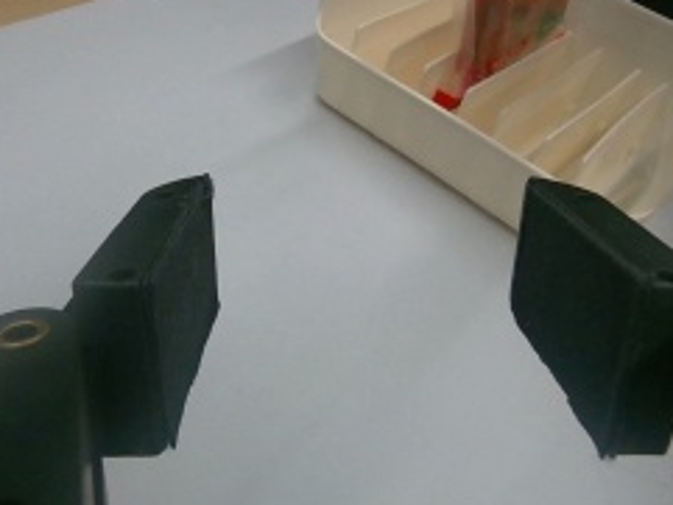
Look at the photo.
The range from the camera to pixel <101, 333> is 3.1 inches.
Looking through the camera, the tray at <395, 76> is about 14.2 inches away.
The distance between the camera and pixel <501, 99> comes out to 14.3 inches.
From the lens, pixel <149, 291> is about 3.0 inches away.
